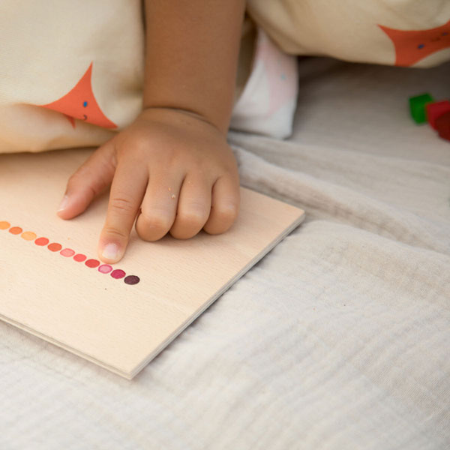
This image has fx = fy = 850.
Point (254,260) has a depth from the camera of 13.2 inches.
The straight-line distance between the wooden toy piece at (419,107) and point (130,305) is 7.7 inches.
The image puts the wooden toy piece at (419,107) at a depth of 16.7 inches.
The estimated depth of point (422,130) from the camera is 16.6 inches.
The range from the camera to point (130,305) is 12.2 inches.
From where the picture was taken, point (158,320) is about 11.9 inches away.
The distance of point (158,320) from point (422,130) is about 7.4 inches.
